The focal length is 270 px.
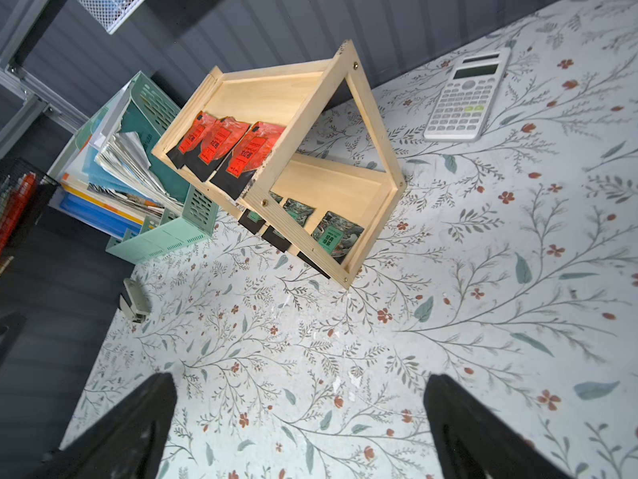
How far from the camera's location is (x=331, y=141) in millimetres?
579

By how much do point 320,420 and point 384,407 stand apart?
0.280 ft

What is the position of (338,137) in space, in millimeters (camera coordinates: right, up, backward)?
(39, 205, -574)

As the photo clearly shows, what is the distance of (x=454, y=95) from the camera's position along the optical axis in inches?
17.82

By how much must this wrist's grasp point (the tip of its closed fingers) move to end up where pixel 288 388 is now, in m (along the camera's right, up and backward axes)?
(-0.039, -0.148, -0.287)

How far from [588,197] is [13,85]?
1.138 meters

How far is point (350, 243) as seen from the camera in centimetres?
40.9

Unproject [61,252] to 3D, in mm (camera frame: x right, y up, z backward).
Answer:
(-673, -33, -655)

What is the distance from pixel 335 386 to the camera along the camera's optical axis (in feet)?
1.161

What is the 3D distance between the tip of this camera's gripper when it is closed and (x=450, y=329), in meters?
0.279

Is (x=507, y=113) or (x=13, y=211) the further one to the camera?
(x=13, y=211)

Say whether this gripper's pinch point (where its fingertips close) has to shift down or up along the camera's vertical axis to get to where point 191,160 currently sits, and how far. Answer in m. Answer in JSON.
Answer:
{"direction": "up", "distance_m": 0.150}

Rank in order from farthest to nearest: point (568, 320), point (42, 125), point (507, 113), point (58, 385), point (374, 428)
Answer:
1. point (42, 125)
2. point (58, 385)
3. point (507, 113)
4. point (374, 428)
5. point (568, 320)

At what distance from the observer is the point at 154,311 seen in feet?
2.060

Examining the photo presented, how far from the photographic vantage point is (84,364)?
665 millimetres

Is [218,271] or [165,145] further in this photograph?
[218,271]

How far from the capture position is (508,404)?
272 millimetres

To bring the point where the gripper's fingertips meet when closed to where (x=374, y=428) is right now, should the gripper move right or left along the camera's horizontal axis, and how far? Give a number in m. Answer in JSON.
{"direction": "right", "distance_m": 0.068}

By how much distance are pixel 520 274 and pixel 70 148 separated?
3.158 ft

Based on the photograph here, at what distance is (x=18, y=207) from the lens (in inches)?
19.32

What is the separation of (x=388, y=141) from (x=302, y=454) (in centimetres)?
38.7

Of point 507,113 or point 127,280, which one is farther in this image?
point 127,280

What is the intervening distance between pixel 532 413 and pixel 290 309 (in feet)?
1.003

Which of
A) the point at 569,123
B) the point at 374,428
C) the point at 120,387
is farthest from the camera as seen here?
the point at 120,387

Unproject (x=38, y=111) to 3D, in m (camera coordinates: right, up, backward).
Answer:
(-0.730, 0.309, -0.643)

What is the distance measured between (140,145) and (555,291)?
2.274 ft

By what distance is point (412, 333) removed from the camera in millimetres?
339
